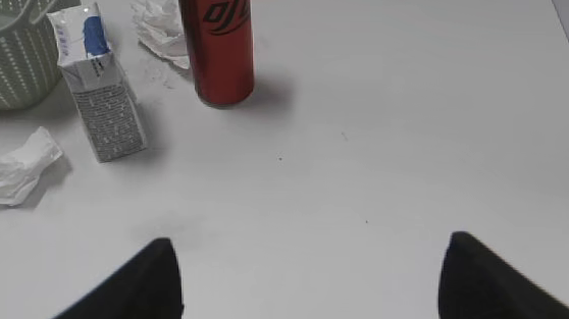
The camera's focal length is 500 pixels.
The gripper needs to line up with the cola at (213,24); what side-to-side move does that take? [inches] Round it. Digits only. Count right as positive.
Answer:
-3
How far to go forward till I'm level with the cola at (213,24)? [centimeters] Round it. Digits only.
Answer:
32
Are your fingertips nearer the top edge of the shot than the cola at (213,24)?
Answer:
no
